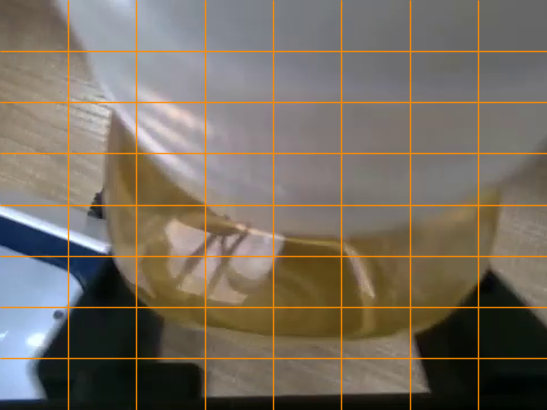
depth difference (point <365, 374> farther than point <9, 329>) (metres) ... 0.065
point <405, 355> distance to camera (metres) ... 0.192
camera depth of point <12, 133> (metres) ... 0.200
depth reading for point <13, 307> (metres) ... 0.124
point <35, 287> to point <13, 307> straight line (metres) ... 0.011
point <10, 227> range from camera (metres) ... 0.125
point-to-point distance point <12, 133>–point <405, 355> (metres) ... 0.245
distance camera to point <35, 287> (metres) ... 0.124
